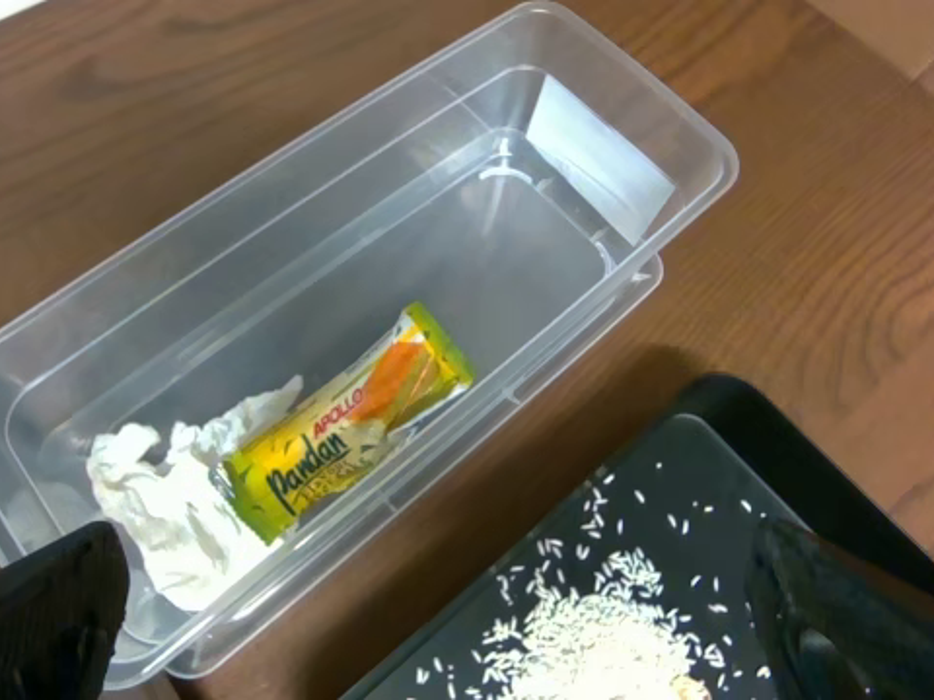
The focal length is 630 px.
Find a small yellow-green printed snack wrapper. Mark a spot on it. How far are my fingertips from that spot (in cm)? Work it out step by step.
Where the fingertips would meet: at (423, 579), depth ≈ 9.5 cm
Small yellow-green printed snack wrapper: at (302, 463), depth ≈ 29.4 cm
Ahead = object depth - fingertip depth = 29.4 - 9.5 = 19.9 cm
Right of the fingertips ≈ -5.6 cm
Down from the fingertips ≈ 1.9 cm
Straight-line distance = √(ahead² + right² + down²) = √(19.9² + (-5.6)² + 1.9²) = 20.8 cm
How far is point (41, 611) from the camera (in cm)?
7.6
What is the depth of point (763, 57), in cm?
44.2
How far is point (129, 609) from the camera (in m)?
0.28
